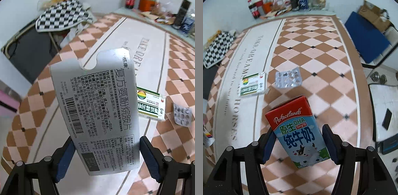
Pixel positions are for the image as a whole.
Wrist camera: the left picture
[request] Is the breadth of the grey medicine box at (96, 112) smaller than 4 cm? Yes or no?
[reply] No.
[request] How far does the camera sit from the grey medicine box at (96, 112), in centimeters?
[reply] Approx. 8.0 cm.
